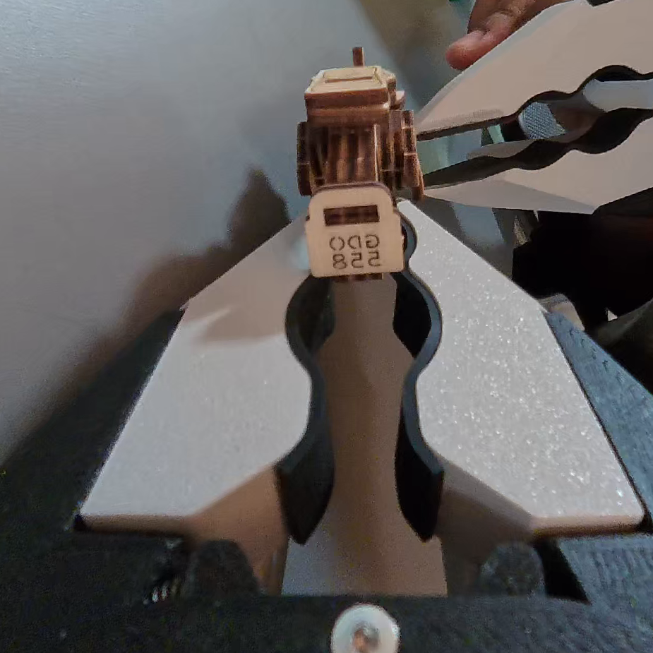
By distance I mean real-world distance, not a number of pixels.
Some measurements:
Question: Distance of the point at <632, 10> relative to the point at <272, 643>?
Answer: 18.5 cm

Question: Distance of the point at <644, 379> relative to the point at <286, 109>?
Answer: 24.8 cm

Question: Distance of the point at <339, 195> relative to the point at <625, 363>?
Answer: 28.6 cm

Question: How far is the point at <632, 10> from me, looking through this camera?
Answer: 15.3 cm

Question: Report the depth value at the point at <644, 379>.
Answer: 30.4 cm

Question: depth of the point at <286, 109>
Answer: 17.6 cm

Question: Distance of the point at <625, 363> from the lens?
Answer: 32.0 cm

